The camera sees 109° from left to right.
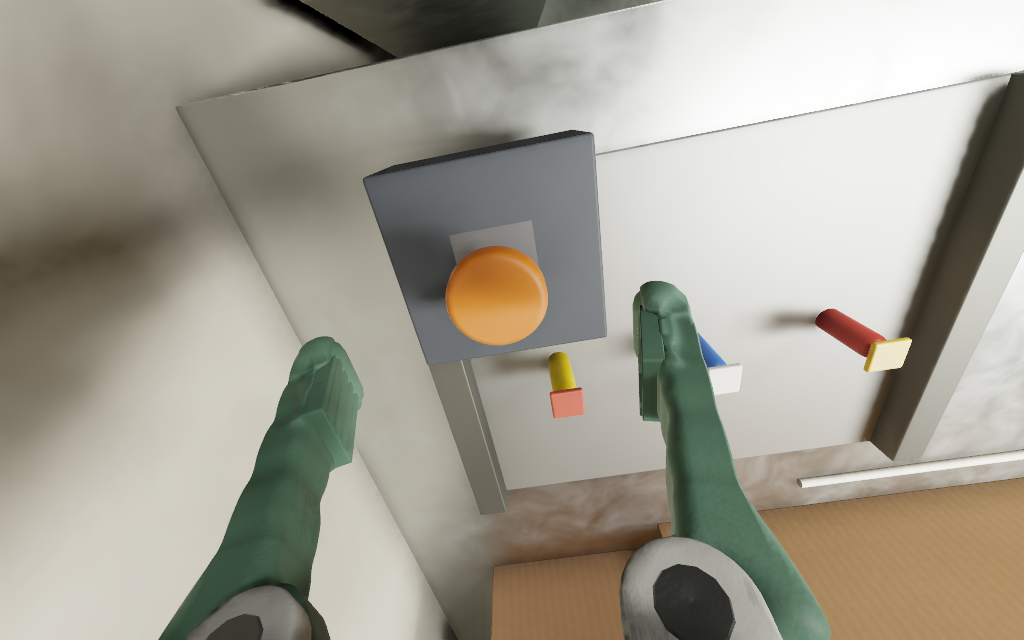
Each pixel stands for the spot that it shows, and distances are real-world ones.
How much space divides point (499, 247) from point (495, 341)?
0.04 metres

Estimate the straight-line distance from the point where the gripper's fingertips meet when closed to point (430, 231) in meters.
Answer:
0.10

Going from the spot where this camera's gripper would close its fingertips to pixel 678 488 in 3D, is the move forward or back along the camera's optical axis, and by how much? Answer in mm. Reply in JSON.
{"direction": "back", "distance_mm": 70}

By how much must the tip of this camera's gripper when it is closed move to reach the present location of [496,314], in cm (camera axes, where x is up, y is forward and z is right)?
(1.1, 3.8, 0.1)

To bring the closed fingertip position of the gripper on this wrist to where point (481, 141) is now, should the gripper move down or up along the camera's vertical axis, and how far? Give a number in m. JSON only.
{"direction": "up", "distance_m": 0.135}

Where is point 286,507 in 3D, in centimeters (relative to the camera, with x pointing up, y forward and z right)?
(-3.9, 7.8, -4.7)

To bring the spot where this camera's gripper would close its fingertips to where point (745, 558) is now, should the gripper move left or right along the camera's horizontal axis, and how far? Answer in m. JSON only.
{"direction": "right", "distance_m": 0.041}

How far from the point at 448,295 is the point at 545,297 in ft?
0.15

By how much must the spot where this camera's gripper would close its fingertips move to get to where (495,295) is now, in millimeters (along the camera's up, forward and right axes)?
(19, 34, 0)

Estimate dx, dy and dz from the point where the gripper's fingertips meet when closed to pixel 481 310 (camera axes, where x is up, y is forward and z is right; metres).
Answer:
(0.013, 0.037, -0.006)

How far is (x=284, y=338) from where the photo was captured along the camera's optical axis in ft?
1.05

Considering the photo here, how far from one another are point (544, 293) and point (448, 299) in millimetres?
44

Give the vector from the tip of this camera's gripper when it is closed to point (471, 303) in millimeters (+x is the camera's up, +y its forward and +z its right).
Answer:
(16, 35, -11)

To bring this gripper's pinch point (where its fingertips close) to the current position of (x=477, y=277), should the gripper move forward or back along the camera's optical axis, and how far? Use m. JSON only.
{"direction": "forward", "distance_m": 0.029}

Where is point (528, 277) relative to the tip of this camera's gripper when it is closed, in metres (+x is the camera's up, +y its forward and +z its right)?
(0.027, 0.030, 0.015)

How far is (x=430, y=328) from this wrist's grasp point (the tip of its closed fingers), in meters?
0.11

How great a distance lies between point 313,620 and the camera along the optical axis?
62 millimetres

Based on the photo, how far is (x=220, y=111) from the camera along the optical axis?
25.2 cm

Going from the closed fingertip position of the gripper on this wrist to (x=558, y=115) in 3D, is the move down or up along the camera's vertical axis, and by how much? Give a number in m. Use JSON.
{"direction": "up", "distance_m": 0.150}

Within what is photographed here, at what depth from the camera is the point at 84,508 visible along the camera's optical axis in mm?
169
